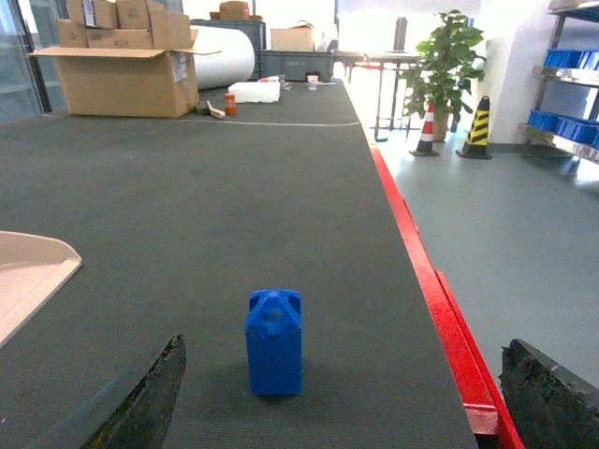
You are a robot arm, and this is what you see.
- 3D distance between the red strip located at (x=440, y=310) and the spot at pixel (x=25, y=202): 799 mm
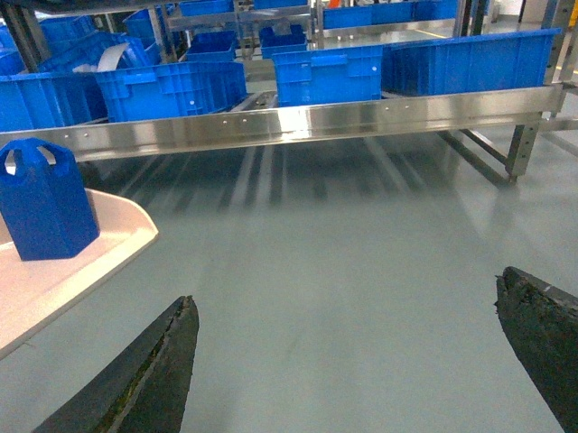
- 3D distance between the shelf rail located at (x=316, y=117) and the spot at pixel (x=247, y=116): 215 mm
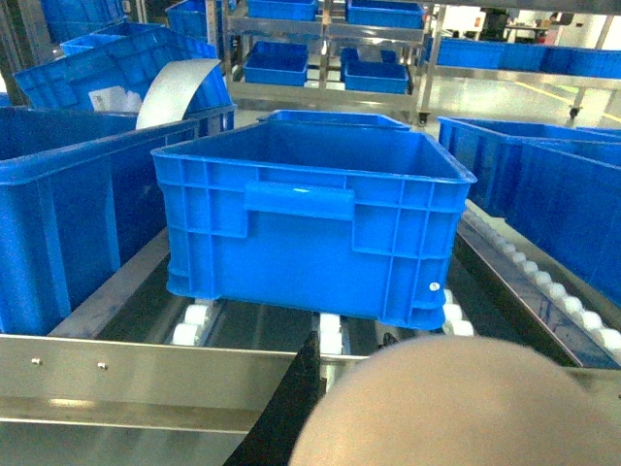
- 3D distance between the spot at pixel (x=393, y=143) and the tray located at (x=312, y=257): 430 mm
